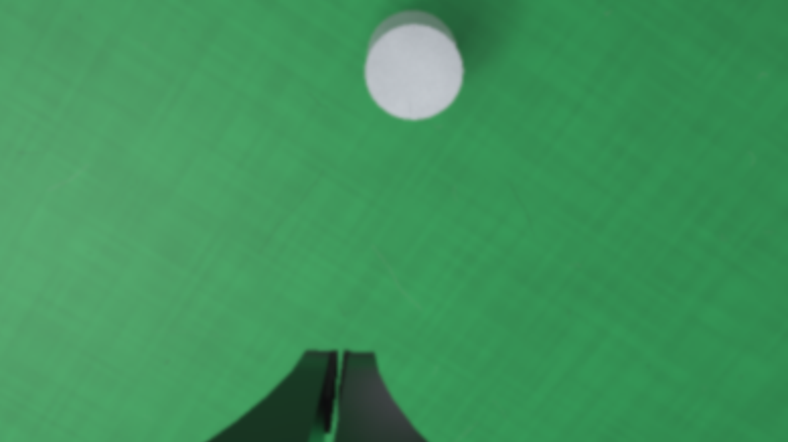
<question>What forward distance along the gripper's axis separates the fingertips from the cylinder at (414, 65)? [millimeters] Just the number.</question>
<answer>99</answer>
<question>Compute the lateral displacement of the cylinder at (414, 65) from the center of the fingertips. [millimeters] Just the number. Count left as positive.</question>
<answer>-13</answer>
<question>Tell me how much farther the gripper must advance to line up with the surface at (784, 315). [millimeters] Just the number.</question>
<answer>124</answer>
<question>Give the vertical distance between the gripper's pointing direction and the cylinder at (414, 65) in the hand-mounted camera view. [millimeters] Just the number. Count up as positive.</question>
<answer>+31</answer>
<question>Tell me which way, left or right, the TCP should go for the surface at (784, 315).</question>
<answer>right</answer>
